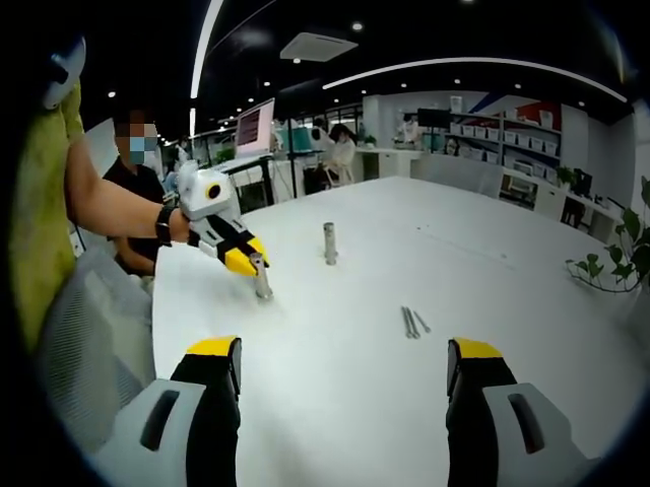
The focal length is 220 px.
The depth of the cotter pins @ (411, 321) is 25.1 cm.
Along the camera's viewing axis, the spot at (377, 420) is 14.4 cm out.
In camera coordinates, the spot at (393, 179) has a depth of 107.5 cm.
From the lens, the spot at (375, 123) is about 519.3 cm away.
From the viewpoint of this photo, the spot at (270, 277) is 35.4 cm away.
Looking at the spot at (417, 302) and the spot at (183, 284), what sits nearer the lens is the spot at (417, 302).
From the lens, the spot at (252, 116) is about 78.9 cm away.
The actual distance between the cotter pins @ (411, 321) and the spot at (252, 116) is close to 99.6 cm.
